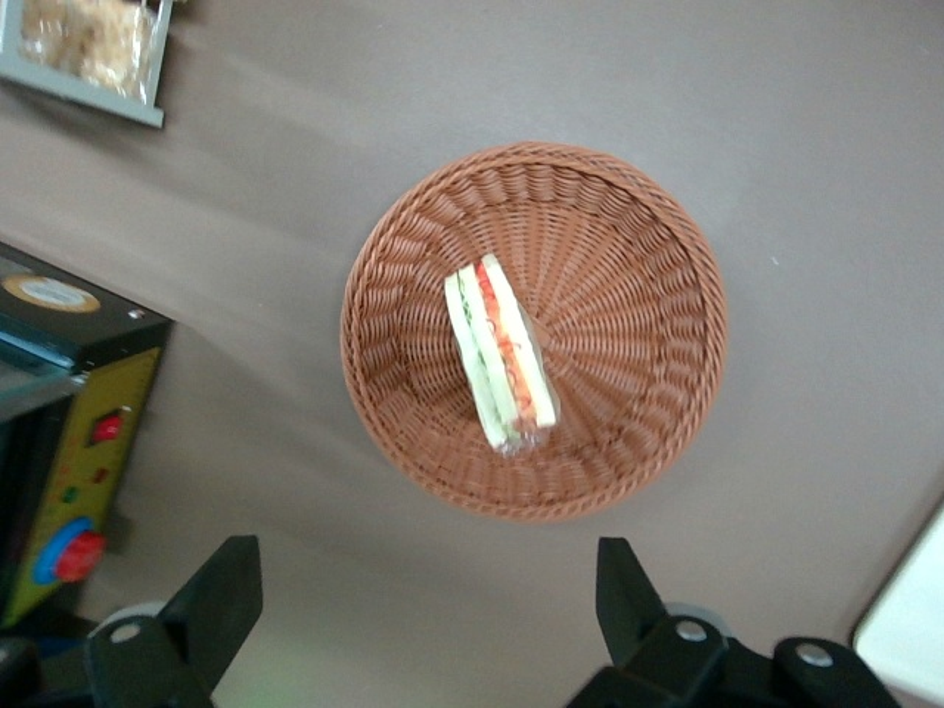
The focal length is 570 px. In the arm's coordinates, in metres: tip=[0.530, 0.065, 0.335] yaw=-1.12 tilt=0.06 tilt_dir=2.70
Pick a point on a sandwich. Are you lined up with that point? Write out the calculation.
Sandwich: at (502, 362)
Where the gripper would land: (471, 366)
Error right in the picture: about 0.022 m
Error up in the picture: about 0.004 m
Picture right, in the arm's axes = (cos(yaw), sin(yaw)) = (cos(-1.12), sin(-1.12)) = (0.436, -0.900)
Picture up, in the arm's axes = (-sin(yaw), cos(yaw)) = (0.900, 0.436)
Move = error right * picture right + error up * picture up = 0.022 * (0.436, -0.900) + 0.004 * (0.900, 0.436) = (0.013, -0.018) m
Goal = tip + move = (0.530, 0.065) + (0.013, -0.018) = (0.543, 0.047) m
Distance to move = sqrt(0.013^2 + (-0.018)^2) = 0.022 m
Lined up (within 0.02 m)? 0.022 >= 0.02, so no
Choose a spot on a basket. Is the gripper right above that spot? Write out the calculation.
Basket: at (649, 266)
Where the gripper would land: (471, 366)
Error right in the picture: about 0.141 m
Error up in the picture: about 0.066 m
Picture right, in the arm's axes = (cos(yaw), sin(yaw)) = (cos(-1.12), sin(-1.12)) = (0.436, -0.900)
Picture up, in the arm's axes = (-sin(yaw), cos(yaw)) = (0.900, 0.436)
Move = error right * picture right + error up * picture up = 0.141 * (0.436, -0.900) + 0.066 * (0.900, 0.436) = (0.121, -0.098) m
Goal = tip + move = (0.530, 0.065) + (0.121, -0.098) = (0.651, -0.033) m
Distance to move = sqrt(0.121^2 + (-0.098)^2) = 0.156 m
Lined up (within 0.02 m)? 0.156 >= 0.02, so no
